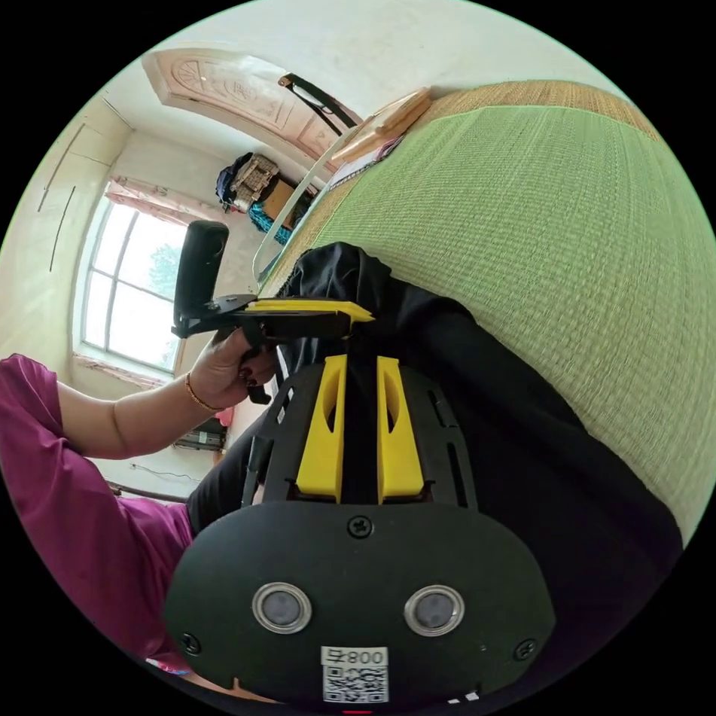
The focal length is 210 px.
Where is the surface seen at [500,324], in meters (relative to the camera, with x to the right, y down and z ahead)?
(0.132, -0.032, 0.170)

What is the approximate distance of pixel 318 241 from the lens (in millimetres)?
597

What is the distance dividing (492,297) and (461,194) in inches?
7.81

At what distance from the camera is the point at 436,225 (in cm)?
26.6

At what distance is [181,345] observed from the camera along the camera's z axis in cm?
290.4

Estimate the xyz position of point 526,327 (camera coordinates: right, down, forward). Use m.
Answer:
(0.148, -0.028, 0.150)

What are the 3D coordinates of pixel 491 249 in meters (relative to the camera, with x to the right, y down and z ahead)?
(0.149, -0.124, 0.193)

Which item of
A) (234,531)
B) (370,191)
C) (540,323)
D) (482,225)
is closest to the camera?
(234,531)

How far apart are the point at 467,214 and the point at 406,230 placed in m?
0.109

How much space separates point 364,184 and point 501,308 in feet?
1.954

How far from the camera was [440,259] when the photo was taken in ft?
0.804

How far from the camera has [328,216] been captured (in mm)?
636

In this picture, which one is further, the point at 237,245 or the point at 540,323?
the point at 237,245

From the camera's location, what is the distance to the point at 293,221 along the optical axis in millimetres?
2124

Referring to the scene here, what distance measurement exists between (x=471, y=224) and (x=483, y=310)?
13.2cm

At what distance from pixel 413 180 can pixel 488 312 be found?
366 millimetres

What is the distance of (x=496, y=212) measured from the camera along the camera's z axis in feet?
0.638

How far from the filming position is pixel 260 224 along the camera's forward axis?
7.683ft

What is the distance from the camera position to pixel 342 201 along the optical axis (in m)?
0.582

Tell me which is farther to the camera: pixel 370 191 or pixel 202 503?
pixel 370 191

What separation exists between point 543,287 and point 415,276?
16.4cm

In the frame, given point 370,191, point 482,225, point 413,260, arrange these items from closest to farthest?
point 482,225
point 413,260
point 370,191
